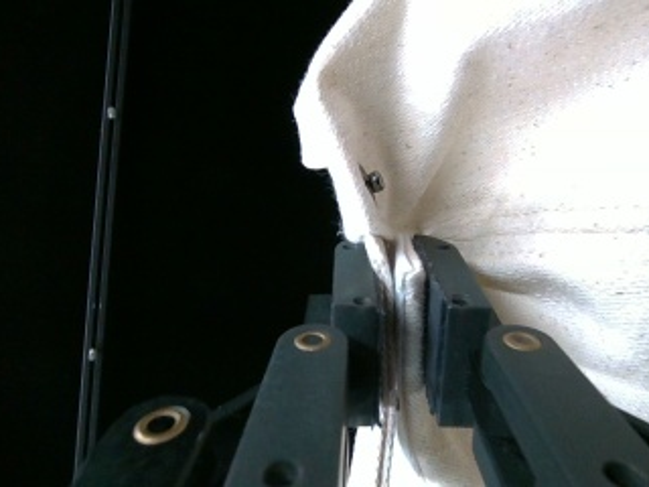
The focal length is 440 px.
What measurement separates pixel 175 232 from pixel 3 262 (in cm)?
35.2

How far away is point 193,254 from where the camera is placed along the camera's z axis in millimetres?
1133

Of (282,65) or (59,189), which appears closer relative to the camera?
(59,189)

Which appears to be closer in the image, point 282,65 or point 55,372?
point 55,372

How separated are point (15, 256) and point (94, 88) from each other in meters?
0.410

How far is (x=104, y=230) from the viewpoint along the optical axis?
1.053m

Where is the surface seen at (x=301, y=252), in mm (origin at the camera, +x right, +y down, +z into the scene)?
(-63, 26, 1247)

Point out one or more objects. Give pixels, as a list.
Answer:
- fabric (585,203)

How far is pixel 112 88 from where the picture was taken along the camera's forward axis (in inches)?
40.86

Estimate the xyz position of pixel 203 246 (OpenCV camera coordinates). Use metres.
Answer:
(-0.304, 0.008, 1.143)

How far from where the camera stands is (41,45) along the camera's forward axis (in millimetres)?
991

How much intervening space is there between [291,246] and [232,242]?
16.2cm

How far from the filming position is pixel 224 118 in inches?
45.24

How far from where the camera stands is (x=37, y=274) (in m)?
1.011

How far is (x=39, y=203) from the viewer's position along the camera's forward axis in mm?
1006

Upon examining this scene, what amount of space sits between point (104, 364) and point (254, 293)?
15.12 inches

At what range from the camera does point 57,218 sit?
3.347ft
